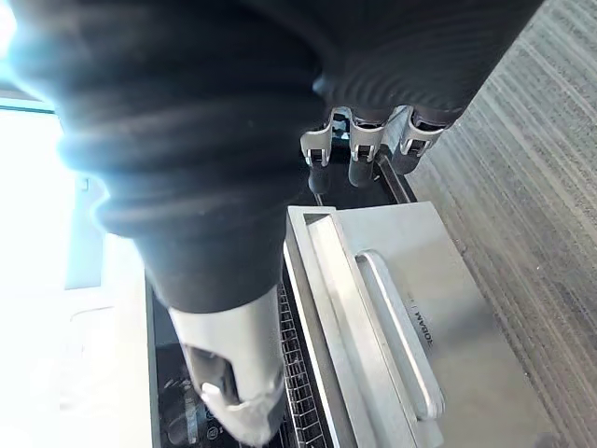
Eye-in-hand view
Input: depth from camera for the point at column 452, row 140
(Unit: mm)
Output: roughly 798 millimeters
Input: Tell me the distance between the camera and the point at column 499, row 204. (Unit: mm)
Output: roughly 711 millimeters
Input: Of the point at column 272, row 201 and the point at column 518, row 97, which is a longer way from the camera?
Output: the point at column 518, row 97
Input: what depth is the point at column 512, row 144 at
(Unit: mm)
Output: roughly 671 millimeters
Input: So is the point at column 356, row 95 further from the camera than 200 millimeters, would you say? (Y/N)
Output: N
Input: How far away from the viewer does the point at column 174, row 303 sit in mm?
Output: roughly 63 millimeters
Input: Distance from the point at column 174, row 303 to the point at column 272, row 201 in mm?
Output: roughly 32 millimeters
